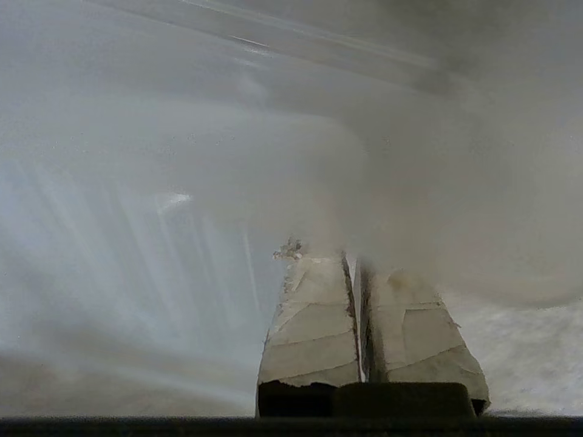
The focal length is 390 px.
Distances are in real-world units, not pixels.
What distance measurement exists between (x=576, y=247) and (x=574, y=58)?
0.244ft

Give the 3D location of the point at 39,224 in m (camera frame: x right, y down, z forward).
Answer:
(-0.129, 0.003, 0.206)

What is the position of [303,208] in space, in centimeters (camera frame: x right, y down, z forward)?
(0.5, -0.4, 16.4)

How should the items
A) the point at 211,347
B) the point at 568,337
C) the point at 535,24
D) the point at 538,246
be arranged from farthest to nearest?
the point at 211,347, the point at 568,337, the point at 538,246, the point at 535,24

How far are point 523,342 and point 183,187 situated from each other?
0.178 metres

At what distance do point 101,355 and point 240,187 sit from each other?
0.621 ft

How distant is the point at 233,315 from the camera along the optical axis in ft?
0.716

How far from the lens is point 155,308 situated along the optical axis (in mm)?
231

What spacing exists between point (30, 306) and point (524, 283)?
0.285 m

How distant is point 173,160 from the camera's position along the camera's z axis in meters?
0.163

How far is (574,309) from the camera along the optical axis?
0.165m

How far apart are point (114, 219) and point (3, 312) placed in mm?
140

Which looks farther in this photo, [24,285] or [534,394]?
[24,285]

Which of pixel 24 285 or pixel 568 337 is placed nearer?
pixel 568 337

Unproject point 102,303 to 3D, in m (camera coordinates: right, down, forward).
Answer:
(-0.113, 0.051, 0.239)

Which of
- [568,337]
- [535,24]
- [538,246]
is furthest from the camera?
[568,337]

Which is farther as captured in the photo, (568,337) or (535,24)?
(568,337)

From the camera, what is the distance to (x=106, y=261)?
8.45 inches

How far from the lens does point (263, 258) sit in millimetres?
188

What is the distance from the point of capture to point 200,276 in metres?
0.206

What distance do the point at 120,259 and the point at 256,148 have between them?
0.109m

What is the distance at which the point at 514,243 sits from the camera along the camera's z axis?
0.490 feet

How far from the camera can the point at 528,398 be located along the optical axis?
8.20 inches
